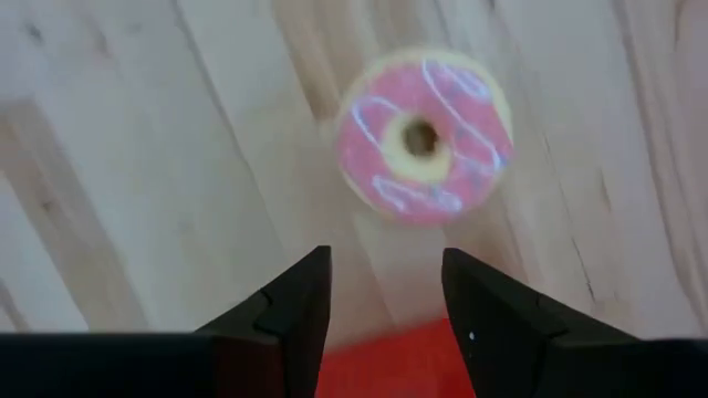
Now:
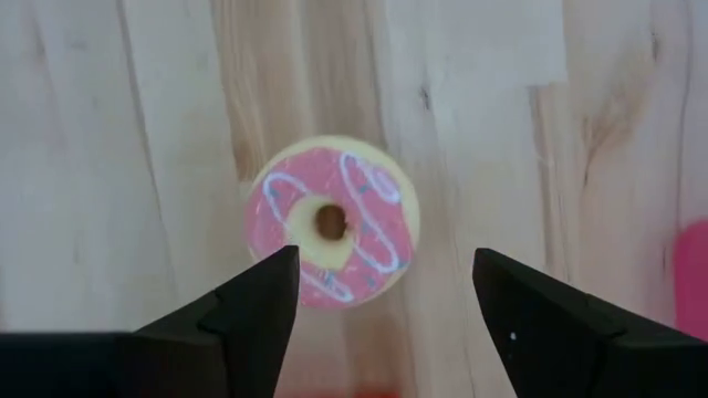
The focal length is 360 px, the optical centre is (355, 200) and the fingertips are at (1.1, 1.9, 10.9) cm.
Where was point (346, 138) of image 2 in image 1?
[420, 50]
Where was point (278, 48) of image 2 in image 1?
out of view
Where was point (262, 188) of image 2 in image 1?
[352, 115]
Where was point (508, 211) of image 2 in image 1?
[595, 90]
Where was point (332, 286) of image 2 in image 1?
[439, 198]
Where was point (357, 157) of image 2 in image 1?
[440, 63]
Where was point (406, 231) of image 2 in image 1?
[502, 127]
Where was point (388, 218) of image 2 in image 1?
[483, 118]
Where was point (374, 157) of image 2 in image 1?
[455, 60]
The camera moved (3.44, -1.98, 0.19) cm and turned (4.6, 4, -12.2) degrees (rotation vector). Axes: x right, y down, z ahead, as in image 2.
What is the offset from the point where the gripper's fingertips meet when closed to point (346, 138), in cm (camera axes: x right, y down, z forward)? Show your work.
Same point in image 1: (420, 50)
Lens distortion: small
With the camera's turn undone = (420, 50) rotated by (-4.6, -4, 12.2) degrees = (419, 98)
Parallax in x = 419 − 346 = 73 px
Pixels from centre = 419 − 355 = 64 px
Depth = (focal length × move right − pixels from centre × move ahead) ÷ parallax = (360 × 3.44 − 64 × 0.19) ÷ 73 = (1238.4 − 12.16) ÷ 73 = 1226.24 ÷ 73 = 16.8 cm
Right of the camera = (x − centre x) × depth ÷ focal length = (346 − 355) × 16.8 ÷ 360 = -0.4 cm
Down from the camera = (y − centre y) × depth ÷ focal length = (138 − 200) × 16.8 ÷ 360 = -2.9 cm
Offset = (right, down, depth) − fingertips = (-0.4, -2.9, 16.8) − (1.1, 1.9, 10.9) = (-1.5, -4.8, 5.9) cm
If I closed now, would that point be between the fingertips? no
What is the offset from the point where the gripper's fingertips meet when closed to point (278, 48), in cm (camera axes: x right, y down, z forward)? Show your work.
Same point in image 1: out of view, so can't triangulate
Depth by eye ≈ 18.0 cm
Right of the camera = (x − centre x) × depth ÷ focal length = (278 − 355) × 18.0 ÷ 360 = -3.9 cm
Down from the camera = (y − centre y) × depth ÷ focal length = (48 − 200) × 18.0 ÷ 360 = -7.6 cm
Offset = (right, down, depth) − fingertips = (-3.9, -7.6, 18.0) − (1.1, 1.9, 10.9) = (-5.0, -9.5, 7.1) cm
If I closed now, would that point be between the fingertips? no
